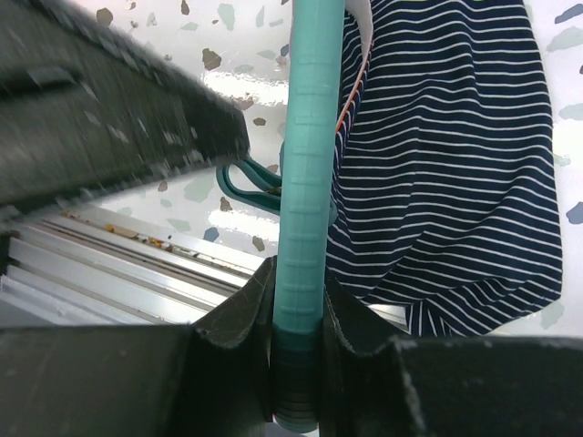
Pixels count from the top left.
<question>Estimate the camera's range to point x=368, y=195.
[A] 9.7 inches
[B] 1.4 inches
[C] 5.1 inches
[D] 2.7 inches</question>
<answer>A</answer>
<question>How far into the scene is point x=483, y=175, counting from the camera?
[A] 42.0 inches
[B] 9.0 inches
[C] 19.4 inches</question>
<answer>B</answer>
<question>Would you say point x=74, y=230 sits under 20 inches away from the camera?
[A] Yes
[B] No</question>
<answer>A</answer>
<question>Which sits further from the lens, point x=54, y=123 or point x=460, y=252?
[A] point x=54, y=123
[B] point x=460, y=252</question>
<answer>B</answer>
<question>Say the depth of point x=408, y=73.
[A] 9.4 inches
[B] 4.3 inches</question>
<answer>A</answer>
